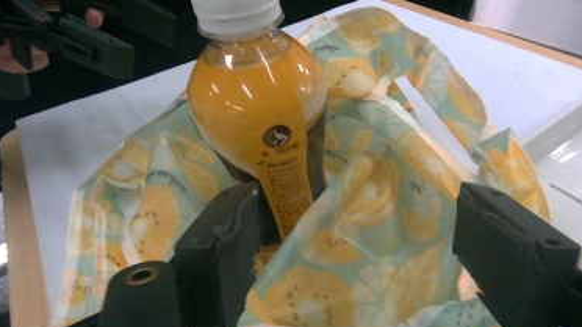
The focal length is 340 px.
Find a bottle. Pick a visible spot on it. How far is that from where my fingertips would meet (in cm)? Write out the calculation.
Where the fingertips would meet: at (354, 207), depth ~ 11.2 cm
Bottle: at (255, 83), depth ~ 12.7 cm
Ahead = object depth - fingertip depth = 12.7 - 11.2 = 1.5 cm
Right of the fingertips ~ -3.6 cm
Down from the fingertips ~ -4.5 cm
Total distance = sqrt(ahead**2 + right**2 + down**2) = sqrt(1.5**2 + (-3.6)**2 + (-4.5)**2) = 6.0 cm
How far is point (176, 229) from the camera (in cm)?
14.6
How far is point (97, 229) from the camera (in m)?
0.239
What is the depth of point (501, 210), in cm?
8.2
